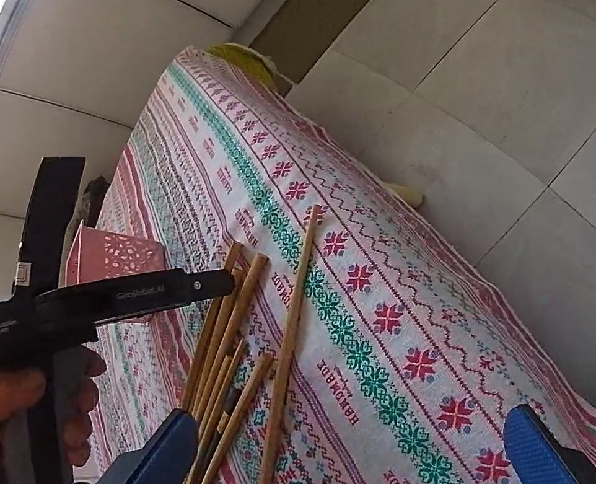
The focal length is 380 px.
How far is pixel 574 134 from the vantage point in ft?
1.28

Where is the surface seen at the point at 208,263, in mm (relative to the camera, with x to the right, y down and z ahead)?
(-76, 17, 317)

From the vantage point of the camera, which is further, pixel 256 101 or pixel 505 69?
pixel 505 69

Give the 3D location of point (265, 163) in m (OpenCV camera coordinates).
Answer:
(-0.025, -0.060, 0.287)

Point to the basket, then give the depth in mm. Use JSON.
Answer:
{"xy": [116, 256], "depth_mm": 357}

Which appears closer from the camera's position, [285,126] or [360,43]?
[285,126]

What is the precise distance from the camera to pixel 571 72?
1.323 ft

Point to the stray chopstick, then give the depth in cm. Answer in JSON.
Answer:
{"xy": [282, 372], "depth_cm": 21.8}

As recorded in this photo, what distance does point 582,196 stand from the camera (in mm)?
372

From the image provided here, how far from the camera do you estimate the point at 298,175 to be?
26.1 centimetres

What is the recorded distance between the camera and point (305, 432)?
0.20m

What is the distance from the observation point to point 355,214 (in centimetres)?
22.7

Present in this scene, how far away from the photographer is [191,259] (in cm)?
34.7

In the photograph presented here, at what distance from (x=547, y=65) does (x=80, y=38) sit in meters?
1.06

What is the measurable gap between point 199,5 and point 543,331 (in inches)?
43.92

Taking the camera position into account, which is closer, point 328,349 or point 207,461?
point 328,349

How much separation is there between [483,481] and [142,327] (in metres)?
0.40

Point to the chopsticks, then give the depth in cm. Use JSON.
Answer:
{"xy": [228, 344], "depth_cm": 26.8}

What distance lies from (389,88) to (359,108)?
0.231ft

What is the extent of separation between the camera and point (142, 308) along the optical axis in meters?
0.17
